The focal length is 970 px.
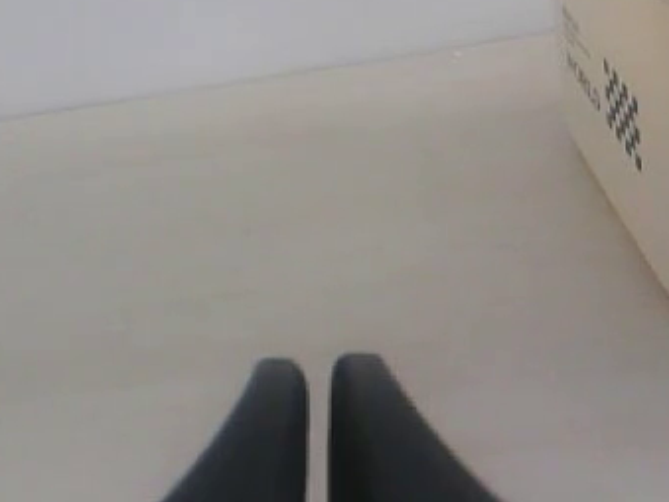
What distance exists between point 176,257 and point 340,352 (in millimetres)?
129

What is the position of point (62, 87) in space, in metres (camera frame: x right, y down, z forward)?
(-0.196, -0.117, 0.694)

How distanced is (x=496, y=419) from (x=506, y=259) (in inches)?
4.19

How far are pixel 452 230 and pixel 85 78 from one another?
1.070ft

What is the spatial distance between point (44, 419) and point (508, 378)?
202 mm

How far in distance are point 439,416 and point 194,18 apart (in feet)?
1.251

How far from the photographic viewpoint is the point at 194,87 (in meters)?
0.695

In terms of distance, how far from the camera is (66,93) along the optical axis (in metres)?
0.696

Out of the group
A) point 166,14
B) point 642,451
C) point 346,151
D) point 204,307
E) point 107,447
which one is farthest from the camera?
point 166,14

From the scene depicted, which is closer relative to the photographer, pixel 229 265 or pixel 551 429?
pixel 551 429

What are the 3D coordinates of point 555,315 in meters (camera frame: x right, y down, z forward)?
(0.097, 0.028, 0.431)

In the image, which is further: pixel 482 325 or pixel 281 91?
pixel 281 91

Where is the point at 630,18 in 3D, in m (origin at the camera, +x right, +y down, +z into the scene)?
(0.115, -0.090, 0.378)

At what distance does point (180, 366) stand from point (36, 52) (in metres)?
0.334

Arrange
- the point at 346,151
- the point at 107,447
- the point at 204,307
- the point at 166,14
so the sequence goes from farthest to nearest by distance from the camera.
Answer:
the point at 166,14, the point at 346,151, the point at 204,307, the point at 107,447

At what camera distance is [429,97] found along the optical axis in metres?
0.628

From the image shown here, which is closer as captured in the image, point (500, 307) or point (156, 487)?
point (156, 487)

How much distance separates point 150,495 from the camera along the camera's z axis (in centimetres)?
38.4

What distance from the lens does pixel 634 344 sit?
0.407 m

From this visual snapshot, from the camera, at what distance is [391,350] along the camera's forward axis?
0.432 metres

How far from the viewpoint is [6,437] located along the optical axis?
42.4cm

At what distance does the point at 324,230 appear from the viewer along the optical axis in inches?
20.47

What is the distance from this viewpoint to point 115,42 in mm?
675
